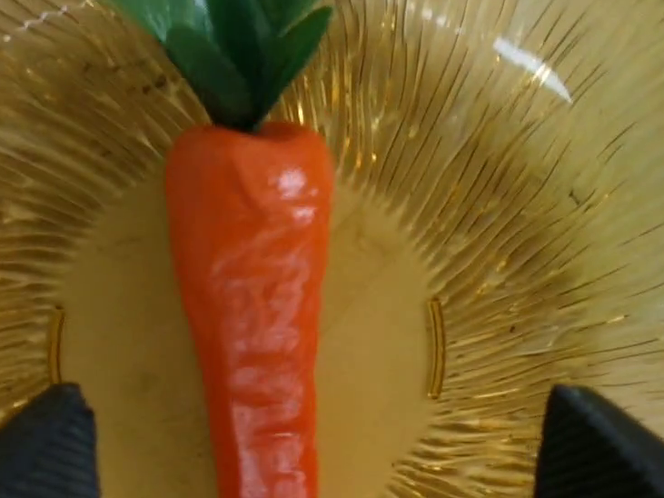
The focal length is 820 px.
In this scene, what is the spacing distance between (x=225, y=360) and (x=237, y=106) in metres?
0.05

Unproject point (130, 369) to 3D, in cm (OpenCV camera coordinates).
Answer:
(-5.0, 3.0, 20.2)

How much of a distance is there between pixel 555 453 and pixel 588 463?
1.1cm

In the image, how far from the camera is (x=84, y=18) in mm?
177

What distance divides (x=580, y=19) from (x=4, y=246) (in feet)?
0.48

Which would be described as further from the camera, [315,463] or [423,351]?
[423,351]

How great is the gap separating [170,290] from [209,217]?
4.4 cm

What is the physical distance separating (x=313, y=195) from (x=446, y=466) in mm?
90

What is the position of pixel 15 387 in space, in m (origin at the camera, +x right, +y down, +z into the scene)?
(-0.077, 0.034, 0.198)

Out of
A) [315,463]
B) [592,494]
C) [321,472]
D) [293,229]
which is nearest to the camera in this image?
[592,494]

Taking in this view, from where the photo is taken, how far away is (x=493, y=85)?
20.0 cm

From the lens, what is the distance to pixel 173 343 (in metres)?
0.20

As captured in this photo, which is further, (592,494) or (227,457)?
(227,457)

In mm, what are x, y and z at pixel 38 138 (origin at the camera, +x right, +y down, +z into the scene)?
(-68, -26, 189)

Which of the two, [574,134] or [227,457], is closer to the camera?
[227,457]

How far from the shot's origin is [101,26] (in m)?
0.18

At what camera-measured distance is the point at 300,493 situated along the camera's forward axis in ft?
0.60

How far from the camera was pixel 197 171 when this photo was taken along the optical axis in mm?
167

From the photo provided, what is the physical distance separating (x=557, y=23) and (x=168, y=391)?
0.423 feet

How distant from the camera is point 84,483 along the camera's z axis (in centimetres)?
11.0

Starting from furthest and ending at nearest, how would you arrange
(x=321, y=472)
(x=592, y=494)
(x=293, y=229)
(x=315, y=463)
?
1. (x=321, y=472)
2. (x=315, y=463)
3. (x=293, y=229)
4. (x=592, y=494)

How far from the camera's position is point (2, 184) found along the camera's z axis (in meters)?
0.19

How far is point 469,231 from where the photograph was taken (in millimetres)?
214
